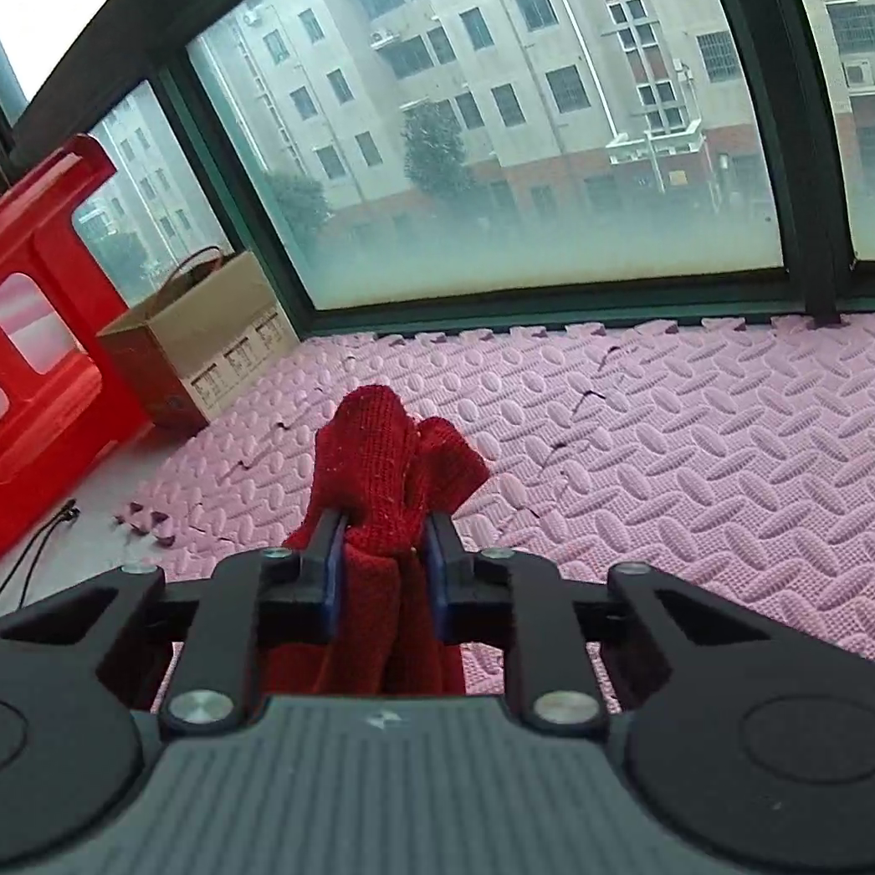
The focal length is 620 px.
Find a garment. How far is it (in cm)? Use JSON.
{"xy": [385, 469], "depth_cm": 14.2}
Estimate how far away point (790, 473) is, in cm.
27.4
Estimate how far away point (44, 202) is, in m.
0.68
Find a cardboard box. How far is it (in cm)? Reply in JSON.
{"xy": [204, 337], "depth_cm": 67.2}
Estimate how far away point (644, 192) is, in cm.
46.1
